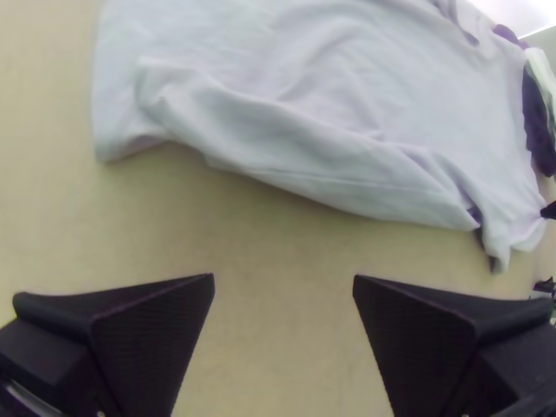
z offset pixel x=242, y=28 from pixel x=89, y=71	1.5 inches
pixel x=472, y=239 depth	10.3 inches
more distant of pixel x=226, y=32 / pixel x=107, y=148	Pixel x=226, y=32
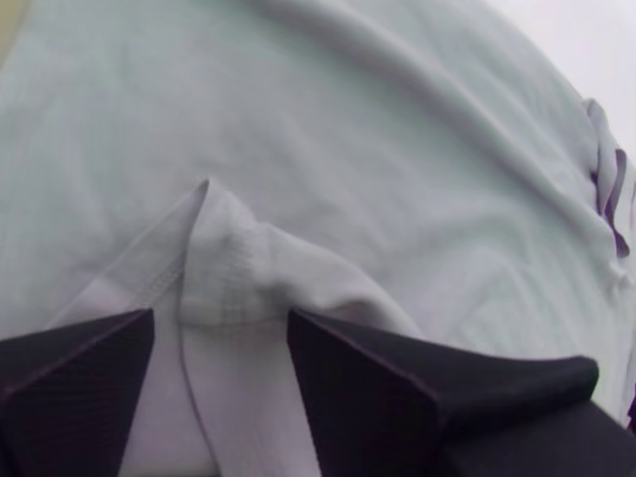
z offset pixel x=544, y=127 from pixel x=374, y=292	5.4 inches
pixel x=18, y=345 depth	2.2 inches
more distant of pixel x=137, y=471 / pixel x=488, y=108	Pixel x=488, y=108
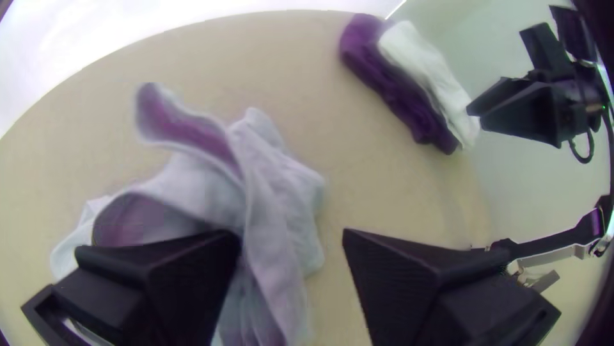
z offset pixel x=371, y=134 from pixel x=133, y=165	5.3 inches
pixel x=465, y=186 depth	17.3 inches
more distant of pixel x=401, y=72 / pixel x=318, y=295	Pixel x=401, y=72
